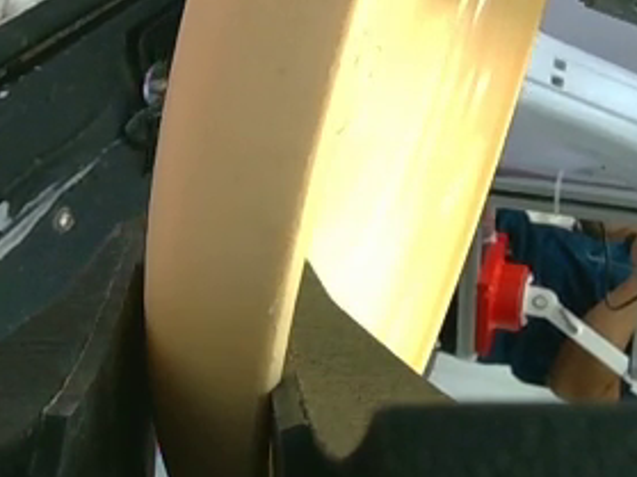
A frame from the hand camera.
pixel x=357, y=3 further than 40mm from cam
yes

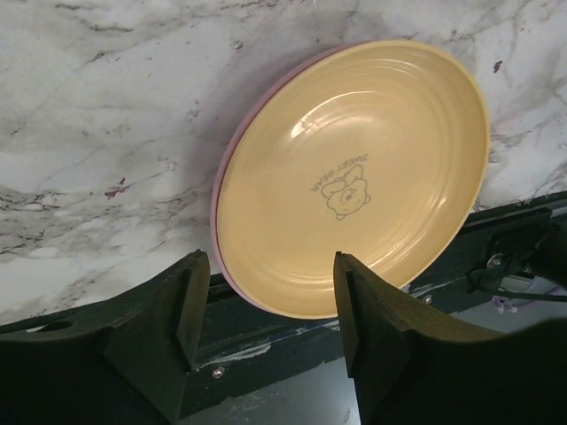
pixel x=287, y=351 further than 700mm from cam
no

